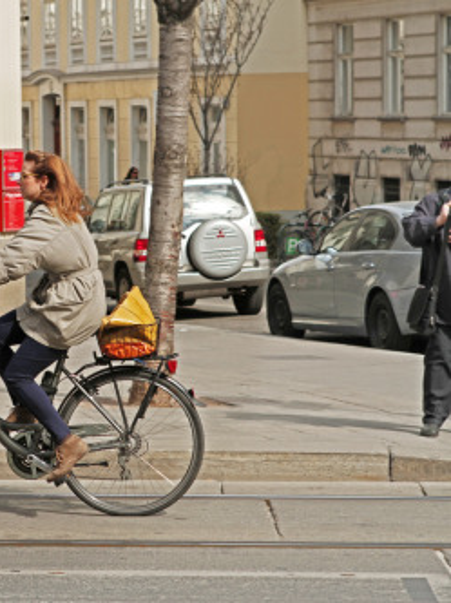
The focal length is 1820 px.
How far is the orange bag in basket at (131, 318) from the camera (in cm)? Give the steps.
Edges: (133, 286), (133, 359)
Real size ≈ 32.7 cm
Size in pixels = 359 - 286 = 73 px
Depth = focal length × real size / size in pixels = 1820 × 32.7 / 73 = 815.3 cm
